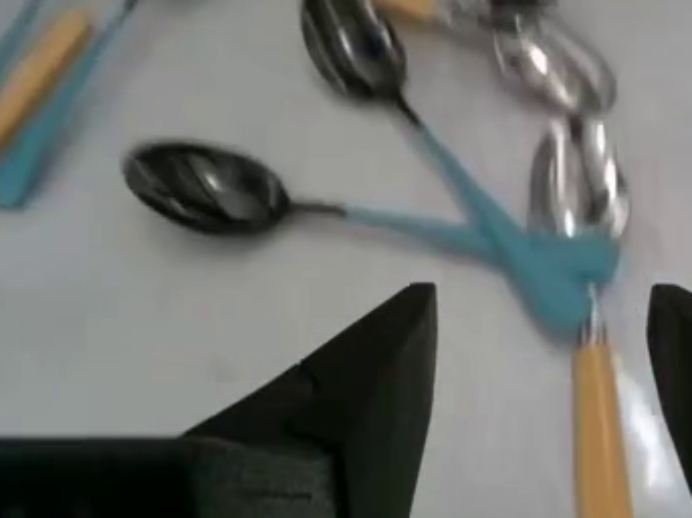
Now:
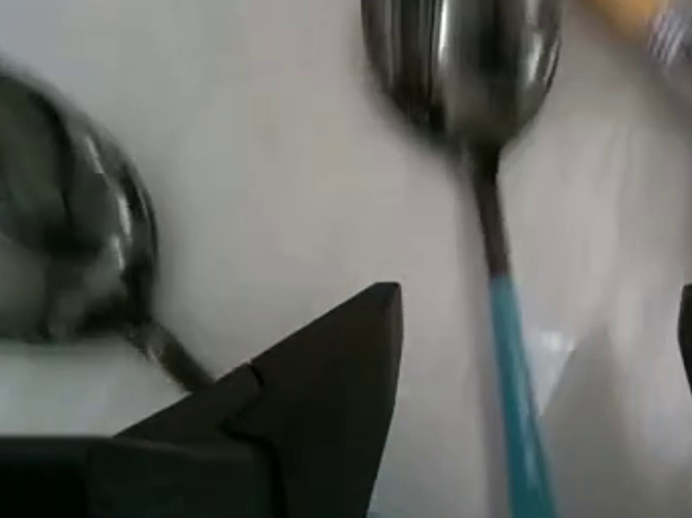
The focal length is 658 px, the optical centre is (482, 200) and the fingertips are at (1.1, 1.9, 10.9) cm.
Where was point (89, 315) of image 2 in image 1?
[271, 212]
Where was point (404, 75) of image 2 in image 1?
[342, 76]
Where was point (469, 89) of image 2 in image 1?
[370, 67]
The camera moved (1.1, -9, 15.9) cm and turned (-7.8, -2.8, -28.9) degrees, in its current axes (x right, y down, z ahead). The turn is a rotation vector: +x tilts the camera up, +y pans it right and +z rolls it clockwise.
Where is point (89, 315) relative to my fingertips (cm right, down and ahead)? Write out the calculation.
Same point in image 1: (271, 212)
Lens distortion: small
With the camera's turn undone = (271, 212) rotated by (7.8, 2.8, 28.9) degrees = (344, 30)
Shift in y = 30 − 315 = -285 px
Pixels from centre = 30 − 200 = -170 px
Depth = (focal length × move down − pixels from centre × move ahead) / shift = (658 × (-9) − (-170) × 15.9) / (-285) = (-5922 − (-2703)) / (-285) = -3219 / (-285) = 11.3 cm
Right of the camera = (x − centre x) × depth / focal length = (89 − 482) × 11.3 / 658 = -6.7 cm
Down from the camera = (y − centre y) × depth / focal length = (315 − 200) × 11.3 / 658 = 2.0 cm
Offset = (right, down, depth) − fingertips = (-6.7, 2.0, 11.3) − (1.1, 1.9, 10.9) = (-7.8, 0.1, 0.4) cm
Between the fingers? no
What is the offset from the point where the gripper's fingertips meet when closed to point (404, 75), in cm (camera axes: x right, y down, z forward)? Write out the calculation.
Same point in image 1: (342, 76)
Lens distortion: small
With the camera's turn undone = (342, 76) rotated by (7.8, 2.8, 28.9) degrees = (471, -62)
Shift in y = -62 − 75 = -137 px
Pixels from centre = -62 − 200 = -262 px
Depth = (focal length × move down − pixels from centre × move ahead) / shift = (658 × (-9) − (-262) × 15.9) / (-137) = (-5922 − (-4165.8)) / (-137) = -1756.2 / (-137) = 12.8 cm
Right of the camera = (x − centre x) × depth / focal length = (404 − 482) × 12.8 / 658 = -1.5 cm
Down from the camera = (y − centre y) × depth / focal length = (75 − 200) × 12.8 / 658 = -2.4 cm
Offset = (right, down, depth) − fingertips = (-1.5, -2.4, 12.8) − (1.1, 1.9, 10.9) = (-2.6, -4.3, 1.9) cm
Between the fingers? no
